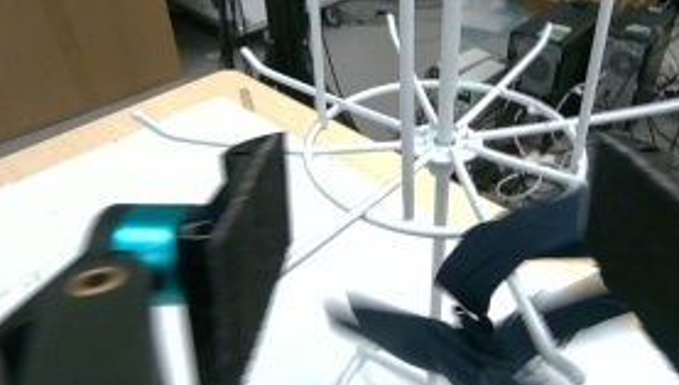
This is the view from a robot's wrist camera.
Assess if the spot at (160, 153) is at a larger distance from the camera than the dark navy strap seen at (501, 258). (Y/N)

Y

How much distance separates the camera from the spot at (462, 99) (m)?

Depth: 1.652 m.

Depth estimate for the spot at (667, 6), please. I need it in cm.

Somewhere near 226.4 cm.

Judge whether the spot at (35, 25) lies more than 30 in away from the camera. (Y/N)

Y

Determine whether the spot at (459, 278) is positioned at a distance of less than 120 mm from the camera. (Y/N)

N

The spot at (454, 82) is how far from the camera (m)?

0.173 m.

